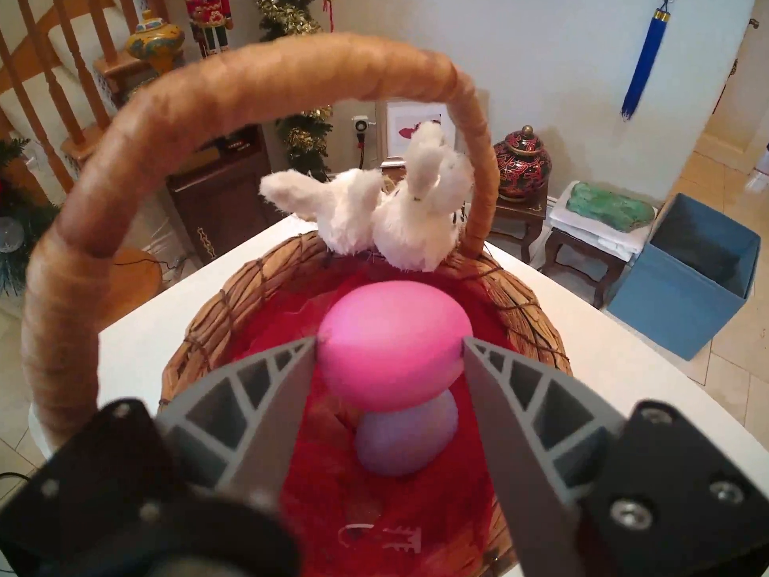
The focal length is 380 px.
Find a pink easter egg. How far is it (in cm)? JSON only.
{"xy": [390, 337], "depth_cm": 10.8}
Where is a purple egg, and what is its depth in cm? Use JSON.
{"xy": [397, 444], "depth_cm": 16.4}
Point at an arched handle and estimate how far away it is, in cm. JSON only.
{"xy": [256, 84], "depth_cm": 6.8}
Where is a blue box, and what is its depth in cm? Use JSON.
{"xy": [689, 280], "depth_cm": 101.3}
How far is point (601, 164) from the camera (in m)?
1.319
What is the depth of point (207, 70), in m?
0.064
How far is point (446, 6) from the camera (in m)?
1.209
